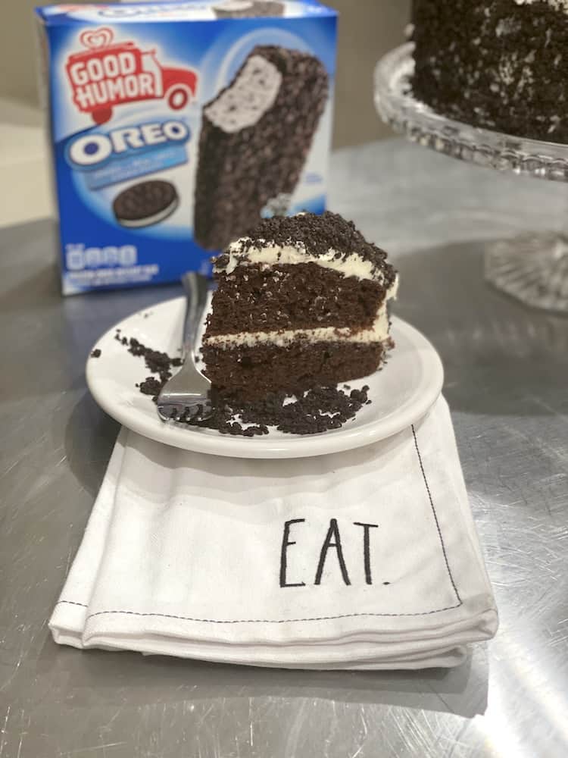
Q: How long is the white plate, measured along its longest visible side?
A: roughly 18.1 cm
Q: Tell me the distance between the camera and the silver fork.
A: roughly 71.5 cm
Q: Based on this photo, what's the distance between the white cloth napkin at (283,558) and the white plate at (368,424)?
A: roughly 9.1 cm
